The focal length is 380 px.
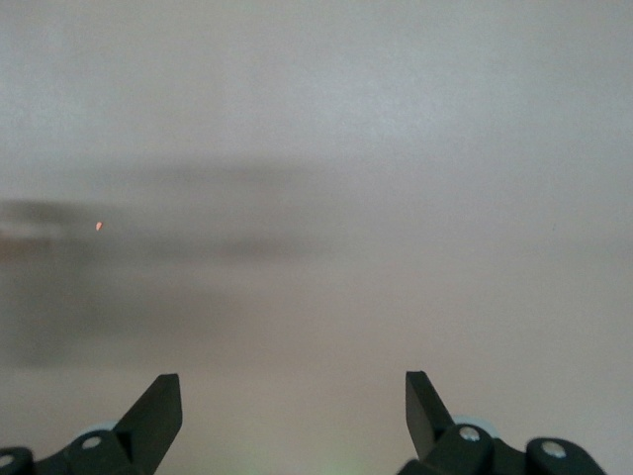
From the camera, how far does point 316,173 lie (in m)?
0.527

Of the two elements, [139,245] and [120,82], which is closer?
[120,82]

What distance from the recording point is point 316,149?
51.8cm

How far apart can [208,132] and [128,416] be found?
17.69 inches

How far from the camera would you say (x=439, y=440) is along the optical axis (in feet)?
0.346

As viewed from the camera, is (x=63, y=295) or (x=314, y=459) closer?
(x=63, y=295)

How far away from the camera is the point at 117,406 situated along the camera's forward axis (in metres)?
0.623

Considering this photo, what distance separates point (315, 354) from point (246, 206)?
0.833ft

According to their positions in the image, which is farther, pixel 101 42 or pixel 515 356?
pixel 515 356

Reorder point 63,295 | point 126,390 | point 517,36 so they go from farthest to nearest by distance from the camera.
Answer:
1. point 126,390
2. point 63,295
3. point 517,36

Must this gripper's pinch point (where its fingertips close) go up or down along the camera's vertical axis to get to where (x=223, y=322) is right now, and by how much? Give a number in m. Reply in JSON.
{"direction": "down", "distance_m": 0.067}

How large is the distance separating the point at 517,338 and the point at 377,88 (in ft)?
1.425

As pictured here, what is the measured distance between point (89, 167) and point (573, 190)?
67.4 cm

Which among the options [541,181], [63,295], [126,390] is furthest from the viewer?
[126,390]

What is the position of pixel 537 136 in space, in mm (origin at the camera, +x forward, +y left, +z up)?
(514, -296, 139)

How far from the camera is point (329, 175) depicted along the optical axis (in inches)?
20.76

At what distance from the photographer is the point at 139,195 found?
1.750 ft

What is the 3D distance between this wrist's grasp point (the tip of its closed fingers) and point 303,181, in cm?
39.2

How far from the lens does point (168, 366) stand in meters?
0.604

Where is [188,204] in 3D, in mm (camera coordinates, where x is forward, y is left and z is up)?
(537, 183, 49)

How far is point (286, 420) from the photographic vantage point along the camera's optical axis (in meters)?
0.632

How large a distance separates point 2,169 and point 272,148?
0.375 meters

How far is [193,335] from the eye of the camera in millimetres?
590

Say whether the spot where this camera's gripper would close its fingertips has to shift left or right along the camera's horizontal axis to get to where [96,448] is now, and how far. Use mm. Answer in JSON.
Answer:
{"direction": "left", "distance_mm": 48}

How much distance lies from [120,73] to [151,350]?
403 millimetres

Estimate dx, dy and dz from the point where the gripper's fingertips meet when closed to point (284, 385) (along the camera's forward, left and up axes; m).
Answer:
(0.450, 0.045, -0.176)

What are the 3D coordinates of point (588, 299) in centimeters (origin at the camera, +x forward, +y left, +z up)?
(57.7, -41.1, -9.2)
